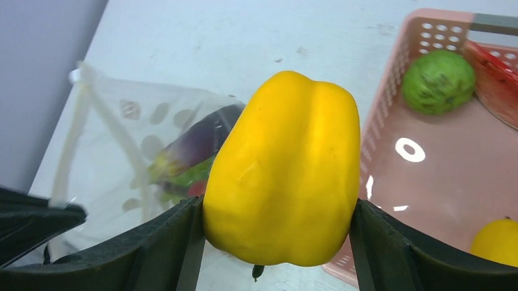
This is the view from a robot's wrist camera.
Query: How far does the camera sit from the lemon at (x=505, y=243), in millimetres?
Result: Approximately 271mm.
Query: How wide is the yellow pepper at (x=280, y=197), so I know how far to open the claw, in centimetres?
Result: Approximately 5.9cm.
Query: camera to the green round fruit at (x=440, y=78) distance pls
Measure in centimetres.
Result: Approximately 30.8cm.
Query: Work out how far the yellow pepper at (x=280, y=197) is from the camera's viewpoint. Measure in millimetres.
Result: Approximately 117mm.
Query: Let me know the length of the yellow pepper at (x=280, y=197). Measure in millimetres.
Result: Approximately 83mm.
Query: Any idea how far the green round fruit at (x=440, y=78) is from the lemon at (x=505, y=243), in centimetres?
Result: Approximately 17.0cm.
